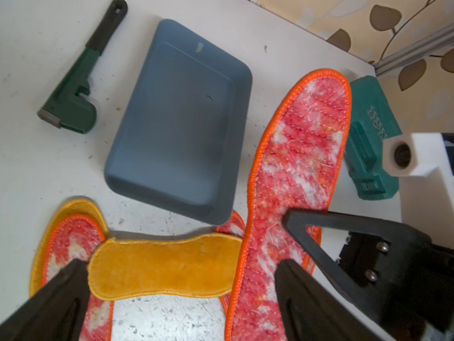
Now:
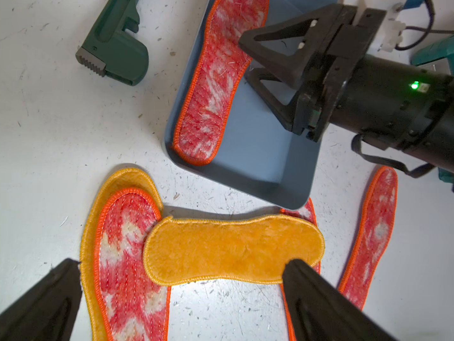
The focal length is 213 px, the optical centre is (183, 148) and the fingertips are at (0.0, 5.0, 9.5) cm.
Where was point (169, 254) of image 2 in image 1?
[111, 271]
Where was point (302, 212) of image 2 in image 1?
[235, 230]
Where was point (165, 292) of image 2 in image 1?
[108, 307]
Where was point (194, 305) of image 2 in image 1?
[139, 323]
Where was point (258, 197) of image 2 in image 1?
[192, 218]
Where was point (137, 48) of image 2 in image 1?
[86, 106]
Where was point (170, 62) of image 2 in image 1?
[116, 115]
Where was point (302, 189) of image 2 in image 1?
[227, 203]
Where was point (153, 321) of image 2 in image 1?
[96, 336]
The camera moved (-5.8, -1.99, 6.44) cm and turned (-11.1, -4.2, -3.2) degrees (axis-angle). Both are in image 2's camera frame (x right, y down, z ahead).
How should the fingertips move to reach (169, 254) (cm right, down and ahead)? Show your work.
In image 1: (111, 271)
Lens distortion: small
Corrected for the turn = (111, 271) rotated by (11.1, 4.2, 3.2) degrees = (128, 216)
Disparity in x = 128 - 169 = -41 px
Pixels from centre = 128 - 183 = -55 px
Depth = (focal length * move right - pixels from centre * move ahead) / disparity = (213 * (-5.8) - (-55) * 6.44) / (-41) = (-1235.4 - (-354.2)) / (-41) = -881.2 / (-41) = 21.5 cm
Right of the camera: about -1.4 cm
Down from the camera: about 10.0 cm
Offset = (right, down, depth) - fingertips = (-1.4, 10.0, 21.5) - (0.0, 5.0, 9.5) = (-1.4, 5.0, 12.0) cm
Would the fingertips close on that exact spot? no
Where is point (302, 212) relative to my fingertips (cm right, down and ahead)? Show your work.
In image 1: (235, 230)
Lens distortion: small
Corrected for the turn = (235, 230) rotated by (11.1, 4.2, 3.2) degrees = (245, 190)
Disparity in x = 245 - 302 = -57 px
Pixels from centre = 245 - 183 = 62 px
Depth = (focal length * move right - pixels from centre * move ahead) / disparity = (213 * (-5.8) - 62 * 6.44) / (-57) = (-1235.4 - 399.28) / (-57) = -1634.68 / (-57) = 28.7 cm
Right of the camera: about 16.0 cm
Down from the camera: about 8.0 cm
Offset = (right, down, depth) - fingertips = (16.0, 8.0, 28.7) - (0.0, 5.0, 9.5) = (16.0, 3.0, 19.2) cm
Would the fingertips close on that exact spot? no
